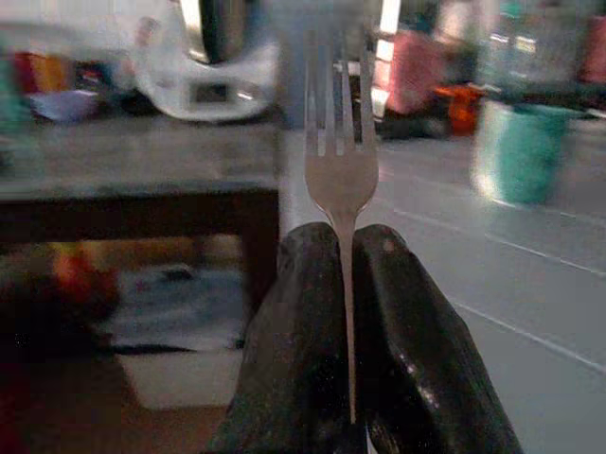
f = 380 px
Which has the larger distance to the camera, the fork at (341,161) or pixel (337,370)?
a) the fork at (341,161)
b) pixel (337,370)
a)
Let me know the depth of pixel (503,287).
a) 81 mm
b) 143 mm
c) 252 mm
c)
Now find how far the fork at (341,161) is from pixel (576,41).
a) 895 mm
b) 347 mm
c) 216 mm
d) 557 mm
a)
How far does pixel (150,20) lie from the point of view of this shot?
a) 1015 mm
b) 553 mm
a)
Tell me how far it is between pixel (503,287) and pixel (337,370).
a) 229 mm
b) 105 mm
a)
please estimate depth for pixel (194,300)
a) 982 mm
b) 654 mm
a)
